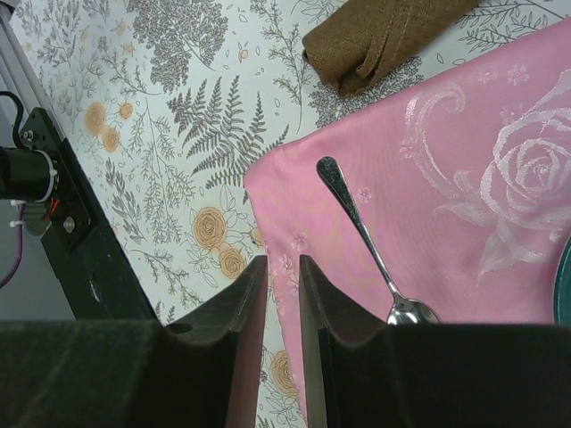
| estimated depth of pixel (508,17) | 214 millimeters |
| pixel (521,236) distance from viewpoint | 205 millimeters |
| foreground pick, pixel (32,276) vs pixel (352,352) | Pixel (352,352) |
| pixel (285,334) depth | 268 millimeters |
| depth to pixel (244,407) | 72 millimeters |
| depth to pixel (374,247) | 251 millimeters |
| 3D distance between pixel (521,236) and pixel (285,334) | 172 millimeters |
